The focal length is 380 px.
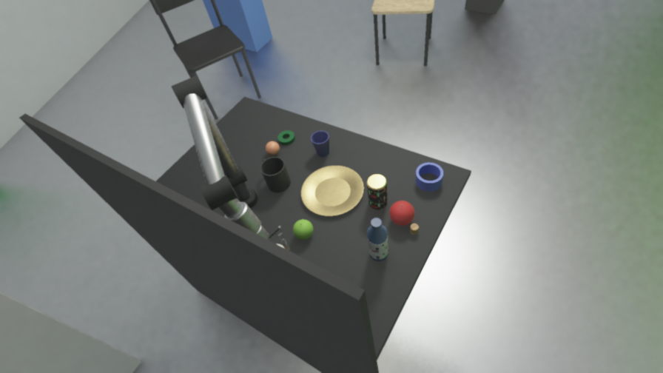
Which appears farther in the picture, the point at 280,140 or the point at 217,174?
the point at 280,140

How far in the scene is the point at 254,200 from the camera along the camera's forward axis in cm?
140.5

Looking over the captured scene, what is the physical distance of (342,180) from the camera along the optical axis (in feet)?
4.686

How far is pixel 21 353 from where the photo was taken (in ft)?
4.384

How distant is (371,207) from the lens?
1334mm

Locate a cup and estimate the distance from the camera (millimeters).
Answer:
(321, 147), 1470 millimeters

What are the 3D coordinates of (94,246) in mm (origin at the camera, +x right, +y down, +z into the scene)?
(-1468, 373, 2354)

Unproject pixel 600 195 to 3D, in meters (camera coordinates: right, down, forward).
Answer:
(1.476, 0.051, 2.087)

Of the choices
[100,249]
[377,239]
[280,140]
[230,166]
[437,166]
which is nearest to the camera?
[377,239]

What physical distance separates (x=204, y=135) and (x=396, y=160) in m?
0.760

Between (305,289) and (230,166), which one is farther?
(230,166)

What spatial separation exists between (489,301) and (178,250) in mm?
1419

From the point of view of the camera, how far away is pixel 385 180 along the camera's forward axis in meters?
1.253

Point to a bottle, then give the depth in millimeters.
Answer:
[377, 240], 1109 millimeters

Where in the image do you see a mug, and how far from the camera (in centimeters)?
(276, 180), 138.5 centimeters

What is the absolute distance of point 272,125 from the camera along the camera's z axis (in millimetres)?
1684

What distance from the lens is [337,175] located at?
1.445 m

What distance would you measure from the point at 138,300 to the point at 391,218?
159.6cm

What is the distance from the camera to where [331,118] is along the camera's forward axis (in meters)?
2.783

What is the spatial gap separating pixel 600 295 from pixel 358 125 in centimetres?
169.3
